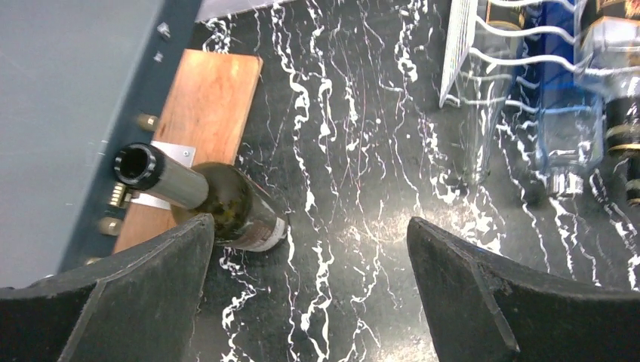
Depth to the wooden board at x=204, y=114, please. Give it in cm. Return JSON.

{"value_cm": 51.1}

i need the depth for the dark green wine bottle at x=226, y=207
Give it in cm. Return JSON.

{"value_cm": 27.3}

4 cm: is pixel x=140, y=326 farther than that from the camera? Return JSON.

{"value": true}

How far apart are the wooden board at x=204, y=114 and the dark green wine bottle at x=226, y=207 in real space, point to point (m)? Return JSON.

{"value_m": 0.288}

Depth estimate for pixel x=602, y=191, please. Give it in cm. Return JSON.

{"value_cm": 41.7}

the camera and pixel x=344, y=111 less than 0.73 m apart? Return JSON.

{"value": true}

